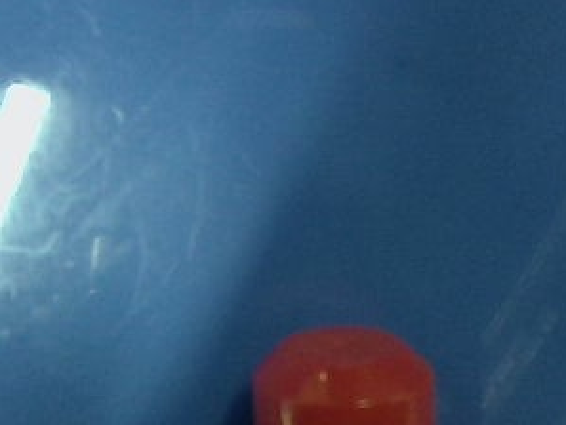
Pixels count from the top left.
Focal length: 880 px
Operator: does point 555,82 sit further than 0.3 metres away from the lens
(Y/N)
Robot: N
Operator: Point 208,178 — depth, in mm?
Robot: 143
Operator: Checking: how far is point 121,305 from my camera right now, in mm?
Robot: 145
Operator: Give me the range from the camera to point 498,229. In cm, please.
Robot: 15.1
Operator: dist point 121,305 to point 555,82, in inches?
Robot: 3.1
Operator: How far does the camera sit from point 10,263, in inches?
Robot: 5.6
